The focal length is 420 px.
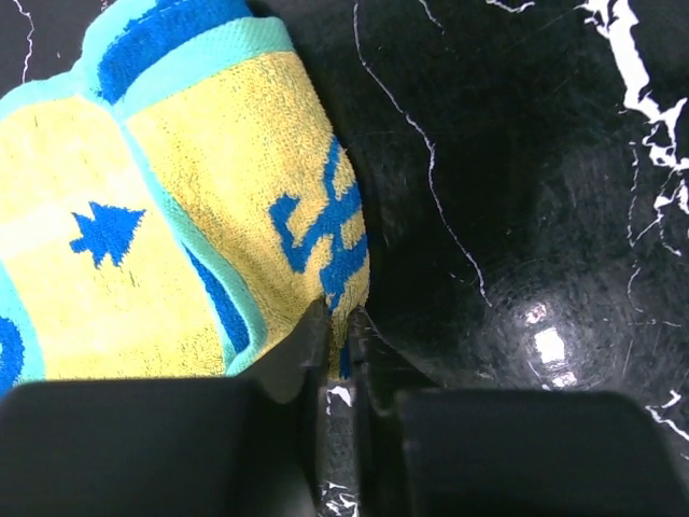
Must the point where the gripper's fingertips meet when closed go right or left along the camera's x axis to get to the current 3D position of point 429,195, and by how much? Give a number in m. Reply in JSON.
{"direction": "right", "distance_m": 0.029}

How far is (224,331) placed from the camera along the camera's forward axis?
0.155 meters

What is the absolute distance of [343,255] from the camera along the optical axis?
13.3cm

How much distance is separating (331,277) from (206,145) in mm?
56

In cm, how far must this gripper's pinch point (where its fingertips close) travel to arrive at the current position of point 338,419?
4.6

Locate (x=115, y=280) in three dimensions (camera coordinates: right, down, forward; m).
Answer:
(-0.093, 0.007, 0.169)

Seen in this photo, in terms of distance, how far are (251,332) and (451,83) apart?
0.342ft

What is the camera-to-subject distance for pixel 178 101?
0.126 m

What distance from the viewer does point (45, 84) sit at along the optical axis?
0.162m

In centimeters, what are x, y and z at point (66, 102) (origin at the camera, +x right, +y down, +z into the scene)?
(-10.6, -6.0, 15.7)

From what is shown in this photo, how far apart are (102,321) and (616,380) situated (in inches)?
7.68

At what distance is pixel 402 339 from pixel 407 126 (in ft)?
0.240

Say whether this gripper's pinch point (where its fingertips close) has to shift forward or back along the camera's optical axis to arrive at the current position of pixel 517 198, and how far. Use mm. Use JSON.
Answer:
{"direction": "back", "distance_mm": 19}

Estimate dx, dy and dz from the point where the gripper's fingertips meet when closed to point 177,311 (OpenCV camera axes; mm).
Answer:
(-64, 0, 13)

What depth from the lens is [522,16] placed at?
0.119m

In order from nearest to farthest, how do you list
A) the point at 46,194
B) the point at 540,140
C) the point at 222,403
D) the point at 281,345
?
the point at 222,403 → the point at 281,345 → the point at 540,140 → the point at 46,194

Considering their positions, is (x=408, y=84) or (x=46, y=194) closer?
(x=408, y=84)

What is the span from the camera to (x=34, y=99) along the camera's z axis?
0.161 m

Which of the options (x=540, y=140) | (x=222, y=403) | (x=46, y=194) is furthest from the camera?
(x=46, y=194)

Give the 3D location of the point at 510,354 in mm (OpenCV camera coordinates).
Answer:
(56, 31, 142)

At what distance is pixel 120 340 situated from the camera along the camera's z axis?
0.175 metres

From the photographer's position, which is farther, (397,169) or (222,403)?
(397,169)

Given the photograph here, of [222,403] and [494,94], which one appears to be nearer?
[222,403]

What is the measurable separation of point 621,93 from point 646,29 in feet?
0.053

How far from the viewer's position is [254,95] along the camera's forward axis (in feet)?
0.402

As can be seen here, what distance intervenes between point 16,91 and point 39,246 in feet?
0.205

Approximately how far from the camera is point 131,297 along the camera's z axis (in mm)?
168
